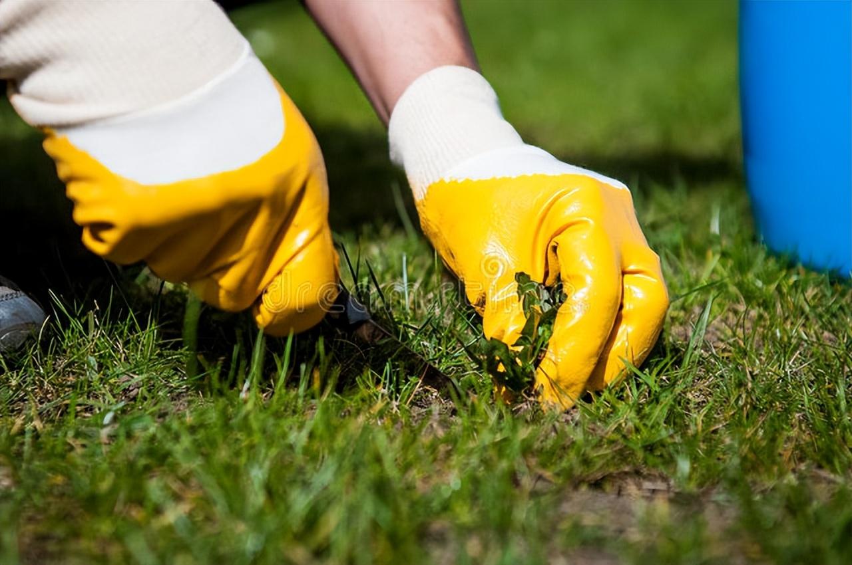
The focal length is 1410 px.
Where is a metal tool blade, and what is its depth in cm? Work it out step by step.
Position in the image: (383, 341)
Edges: (334, 304), (458, 392)
Size in the image = √((458 - 334)² + (392 - 304)²) = 152 px
Physical size ≈ 8.0 cm
Distance from the camera = focal length × physical size / size in the image = 1410 × 8.0 / 152 = 74.2 cm
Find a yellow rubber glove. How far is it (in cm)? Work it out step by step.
Position in the image: (528, 233)
Edges: (411, 88), (636, 363)
Size in the image = √((636 - 411)² + (363 - 88)²) = 355 px
Physical size ≈ 18.5 cm
Distance from the camera = focal length × physical size / size in the image = 1410 × 18.5 / 355 = 73.5 cm
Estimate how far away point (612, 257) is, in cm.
71.0
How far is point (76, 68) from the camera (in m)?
0.640
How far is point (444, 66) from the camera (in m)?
0.787
